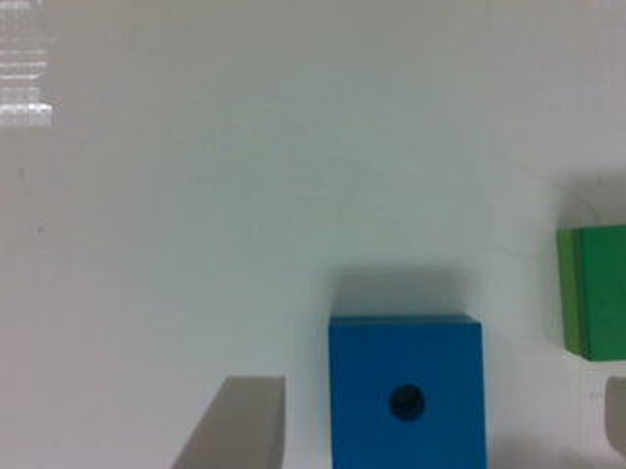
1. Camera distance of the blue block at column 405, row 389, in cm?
It's about 28.9 centimeters away.
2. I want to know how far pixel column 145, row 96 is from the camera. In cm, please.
30.2 centimeters or so.
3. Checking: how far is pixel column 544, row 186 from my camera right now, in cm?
About 29.5 centimeters from the camera.
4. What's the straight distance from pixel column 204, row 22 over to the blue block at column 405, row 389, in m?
Estimated: 0.206 meters.
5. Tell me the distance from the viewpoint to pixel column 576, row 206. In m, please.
0.295 meters.
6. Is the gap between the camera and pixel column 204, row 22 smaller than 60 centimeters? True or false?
true
